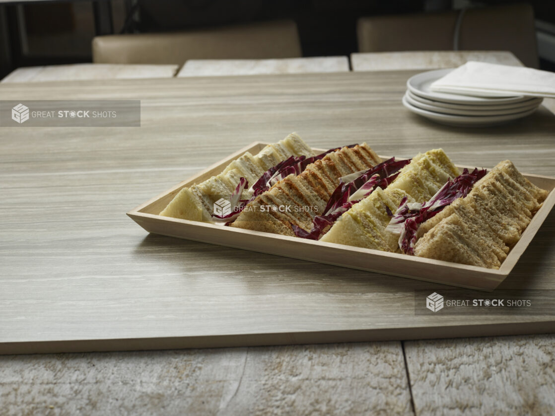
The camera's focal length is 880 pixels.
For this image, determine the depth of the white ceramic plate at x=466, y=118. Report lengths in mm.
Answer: About 1141 mm.
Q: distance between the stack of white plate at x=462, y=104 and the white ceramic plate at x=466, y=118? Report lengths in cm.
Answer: 2.0 cm
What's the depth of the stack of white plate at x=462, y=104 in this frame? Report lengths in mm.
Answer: 1145 mm, roughly.
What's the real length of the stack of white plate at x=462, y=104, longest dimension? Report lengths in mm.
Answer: Roughly 169 mm.
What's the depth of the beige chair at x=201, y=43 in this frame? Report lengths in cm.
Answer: Roughly 202.6 cm.
